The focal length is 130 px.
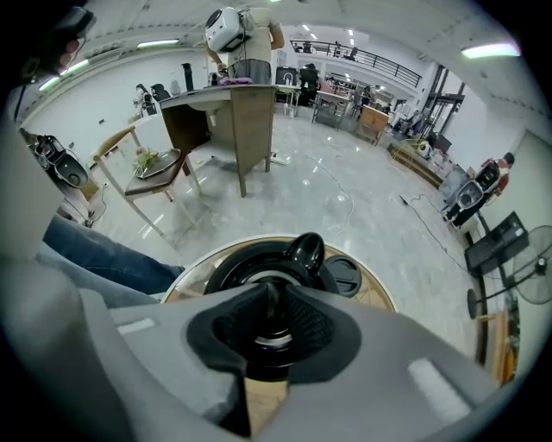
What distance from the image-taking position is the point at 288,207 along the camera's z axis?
1.027m

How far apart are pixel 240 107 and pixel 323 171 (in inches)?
43.90

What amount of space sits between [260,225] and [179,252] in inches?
23.45

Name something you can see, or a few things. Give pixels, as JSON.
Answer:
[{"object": "glossy black round teapot", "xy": [232, 269]}, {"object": "flat black ridged lid", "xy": [346, 274]}]

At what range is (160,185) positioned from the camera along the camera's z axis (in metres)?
0.503

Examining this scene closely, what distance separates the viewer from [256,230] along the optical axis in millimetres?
890

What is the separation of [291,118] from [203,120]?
2.651 metres

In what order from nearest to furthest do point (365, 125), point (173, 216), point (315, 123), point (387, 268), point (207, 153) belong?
point (387, 268) < point (173, 216) < point (207, 153) < point (365, 125) < point (315, 123)

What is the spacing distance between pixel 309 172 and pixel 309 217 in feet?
2.073

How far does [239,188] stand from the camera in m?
1.129

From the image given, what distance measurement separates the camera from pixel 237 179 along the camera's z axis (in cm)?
120.1

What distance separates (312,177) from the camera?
1.302 metres

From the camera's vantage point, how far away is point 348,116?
111.54 inches

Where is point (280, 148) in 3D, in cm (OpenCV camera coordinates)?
(4.3, -100.0, 166.2)

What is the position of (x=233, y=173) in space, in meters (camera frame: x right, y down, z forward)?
(-0.456, -0.474, 1.251)

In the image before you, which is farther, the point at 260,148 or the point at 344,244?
the point at 260,148

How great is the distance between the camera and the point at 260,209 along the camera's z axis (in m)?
0.999

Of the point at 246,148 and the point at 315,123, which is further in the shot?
the point at 315,123
